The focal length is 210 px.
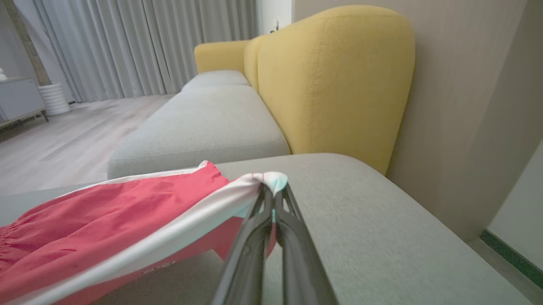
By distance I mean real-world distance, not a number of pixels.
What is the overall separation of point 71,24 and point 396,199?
4.298 m

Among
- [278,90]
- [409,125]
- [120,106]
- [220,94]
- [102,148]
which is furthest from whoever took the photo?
[120,106]

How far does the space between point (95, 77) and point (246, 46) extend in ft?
8.226

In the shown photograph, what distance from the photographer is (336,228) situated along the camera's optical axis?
11.02 inches

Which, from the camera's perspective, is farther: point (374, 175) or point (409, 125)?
point (409, 125)

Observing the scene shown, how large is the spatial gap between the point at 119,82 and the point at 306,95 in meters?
3.731

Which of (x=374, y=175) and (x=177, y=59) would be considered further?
(x=177, y=59)

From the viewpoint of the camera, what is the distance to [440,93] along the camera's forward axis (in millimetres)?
504

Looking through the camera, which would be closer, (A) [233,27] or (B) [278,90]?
(B) [278,90]

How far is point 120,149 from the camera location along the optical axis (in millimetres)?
634

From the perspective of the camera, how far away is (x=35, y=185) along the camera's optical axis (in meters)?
1.123

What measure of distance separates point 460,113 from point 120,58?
13.083 ft

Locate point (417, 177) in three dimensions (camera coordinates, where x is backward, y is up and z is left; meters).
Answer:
(-0.602, -0.022, -0.423)

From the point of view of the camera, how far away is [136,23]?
2.849 metres

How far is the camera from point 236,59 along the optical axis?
8.336 feet

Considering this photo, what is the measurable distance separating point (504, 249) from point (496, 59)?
58.1 centimetres

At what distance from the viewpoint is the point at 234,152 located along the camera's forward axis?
63.4 cm

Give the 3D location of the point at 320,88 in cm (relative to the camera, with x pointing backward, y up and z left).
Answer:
(-53.1, 20.7, -12.5)

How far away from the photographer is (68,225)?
241 millimetres

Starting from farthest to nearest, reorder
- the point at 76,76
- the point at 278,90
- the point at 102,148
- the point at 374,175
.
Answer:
the point at 76,76, the point at 102,148, the point at 278,90, the point at 374,175

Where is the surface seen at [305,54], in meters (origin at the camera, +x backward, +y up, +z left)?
(-0.537, 0.297, -0.087)

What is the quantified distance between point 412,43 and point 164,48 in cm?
354.1

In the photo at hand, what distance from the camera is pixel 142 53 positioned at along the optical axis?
3027 mm
